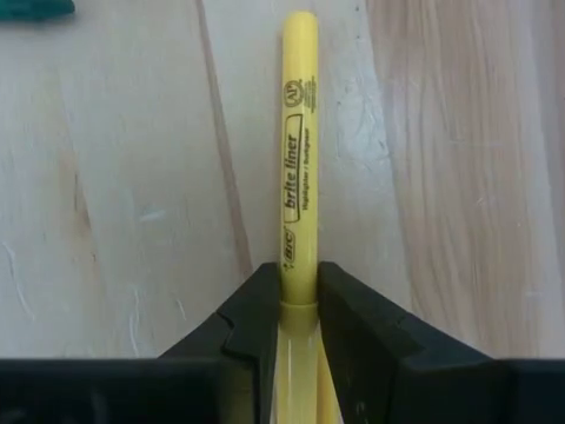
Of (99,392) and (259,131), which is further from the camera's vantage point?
(259,131)

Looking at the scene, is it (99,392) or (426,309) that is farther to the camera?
(426,309)

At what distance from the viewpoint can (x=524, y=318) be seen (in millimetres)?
109

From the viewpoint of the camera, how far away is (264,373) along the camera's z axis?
2.67 inches

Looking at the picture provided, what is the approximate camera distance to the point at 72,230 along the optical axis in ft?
0.333

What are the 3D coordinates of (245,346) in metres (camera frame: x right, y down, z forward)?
(-0.006, 0.022, 0.061)

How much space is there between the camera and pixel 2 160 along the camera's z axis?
0.324 ft

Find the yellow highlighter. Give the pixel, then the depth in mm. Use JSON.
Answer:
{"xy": [298, 153], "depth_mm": 95}

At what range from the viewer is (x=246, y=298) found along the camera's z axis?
8.1 centimetres

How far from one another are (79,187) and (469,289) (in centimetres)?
11.0

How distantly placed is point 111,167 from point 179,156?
1.9 centimetres

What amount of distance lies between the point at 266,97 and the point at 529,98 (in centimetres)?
6.9

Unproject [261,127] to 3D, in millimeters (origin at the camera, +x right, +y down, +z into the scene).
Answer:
(-6, -22, 101)

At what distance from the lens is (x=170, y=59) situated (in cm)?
9.8

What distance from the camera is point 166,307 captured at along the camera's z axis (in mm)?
105

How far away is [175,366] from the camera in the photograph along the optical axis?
0.034 m

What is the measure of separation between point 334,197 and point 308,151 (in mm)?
16
